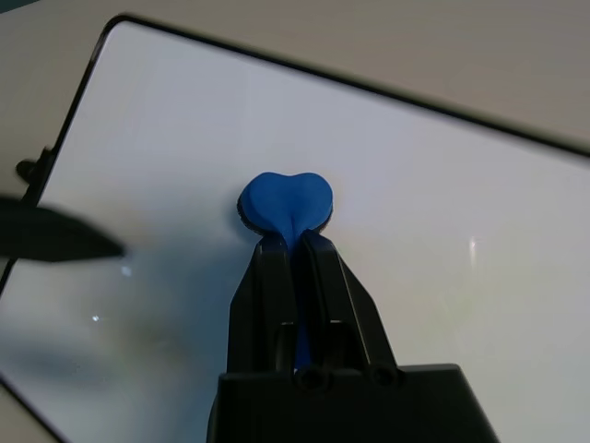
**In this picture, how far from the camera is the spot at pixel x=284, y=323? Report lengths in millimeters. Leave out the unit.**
85

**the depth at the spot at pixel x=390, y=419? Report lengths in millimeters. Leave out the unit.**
62

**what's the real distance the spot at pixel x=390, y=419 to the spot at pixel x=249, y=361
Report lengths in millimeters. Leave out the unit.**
31

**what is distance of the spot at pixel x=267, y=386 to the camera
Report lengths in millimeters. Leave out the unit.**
67

